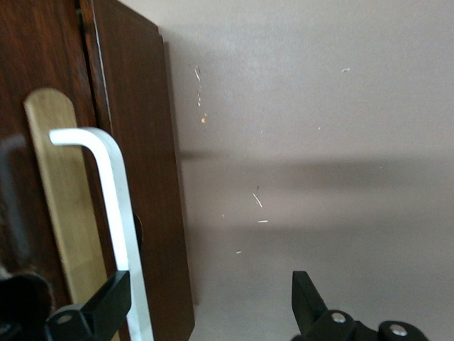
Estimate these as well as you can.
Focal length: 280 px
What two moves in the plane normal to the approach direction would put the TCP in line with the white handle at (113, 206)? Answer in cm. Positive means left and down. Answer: (4.7, -4.8)
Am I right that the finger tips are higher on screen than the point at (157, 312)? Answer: yes
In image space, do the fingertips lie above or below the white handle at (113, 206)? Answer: below
